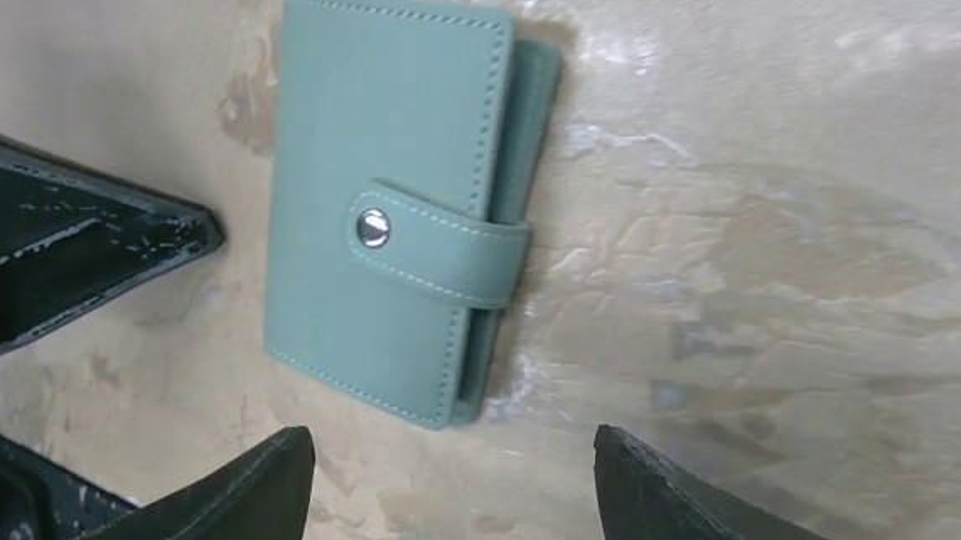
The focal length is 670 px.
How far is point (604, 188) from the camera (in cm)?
15.6
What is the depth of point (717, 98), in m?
0.137
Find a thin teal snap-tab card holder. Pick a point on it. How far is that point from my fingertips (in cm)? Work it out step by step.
Where the fingertips would meet: pixel (450, 443), depth ≈ 14.9 cm
Thin teal snap-tab card holder: pixel (415, 103), depth ≈ 15.5 cm
Ahead = object depth - fingertip depth = 15.5 - 14.9 = 0.6 cm
Right of the fingertips ≈ -0.8 cm
Down from the fingertips ≈ -7.9 cm
Distance = √(ahead² + right² + down²) = √(0.6² + (-0.8)² + (-7.9)²) = 8.0 cm
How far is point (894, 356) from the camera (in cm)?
13.3
